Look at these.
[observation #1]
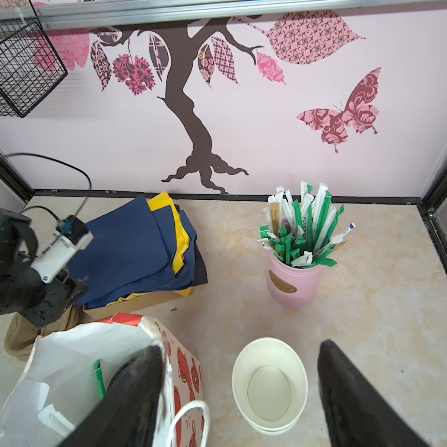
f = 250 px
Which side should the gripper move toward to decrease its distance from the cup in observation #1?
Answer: right
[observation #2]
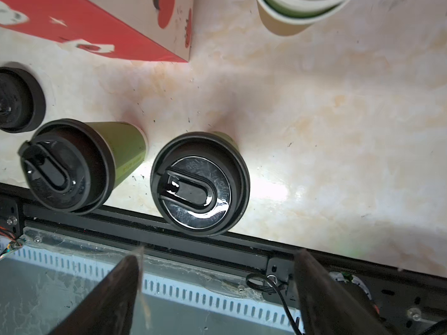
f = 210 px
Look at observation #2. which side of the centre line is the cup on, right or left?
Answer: left
